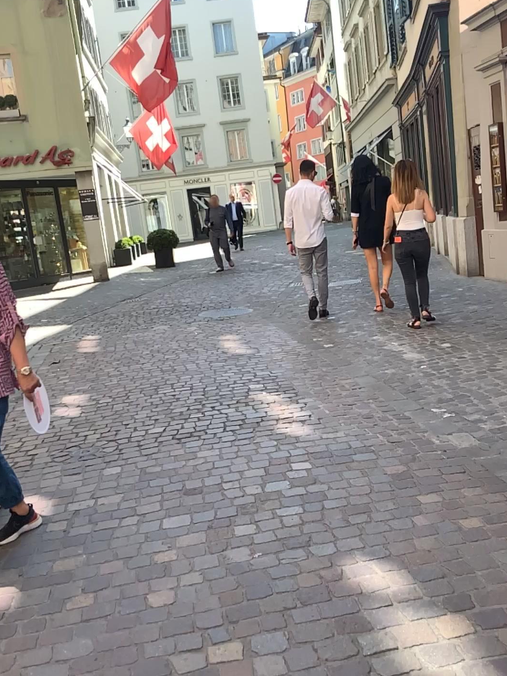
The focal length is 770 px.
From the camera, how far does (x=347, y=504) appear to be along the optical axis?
3.28m

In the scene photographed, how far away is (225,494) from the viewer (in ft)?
11.7

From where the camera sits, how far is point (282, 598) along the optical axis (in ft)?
8.37

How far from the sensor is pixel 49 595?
2.80 m

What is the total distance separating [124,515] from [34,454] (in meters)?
1.43

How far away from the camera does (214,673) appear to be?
7.17ft

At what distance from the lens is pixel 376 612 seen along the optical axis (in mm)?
2395

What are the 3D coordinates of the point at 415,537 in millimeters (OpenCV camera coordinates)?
(619, 761, 2897)

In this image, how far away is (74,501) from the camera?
12.2 feet

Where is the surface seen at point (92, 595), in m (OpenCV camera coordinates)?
(-0.57, 0.91, 2.76)

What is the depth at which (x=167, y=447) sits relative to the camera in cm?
437

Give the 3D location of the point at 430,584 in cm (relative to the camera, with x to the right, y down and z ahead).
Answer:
(59, 82, 253)

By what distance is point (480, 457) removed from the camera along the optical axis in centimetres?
370
